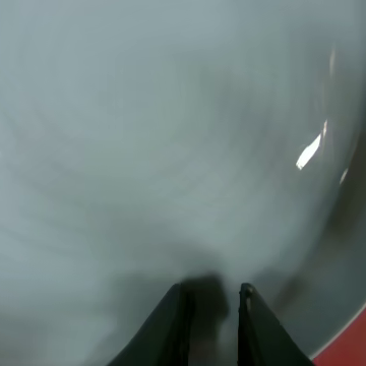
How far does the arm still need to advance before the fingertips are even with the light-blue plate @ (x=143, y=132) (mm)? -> ~19 mm.
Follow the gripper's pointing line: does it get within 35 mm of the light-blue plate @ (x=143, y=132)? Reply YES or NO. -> NO.
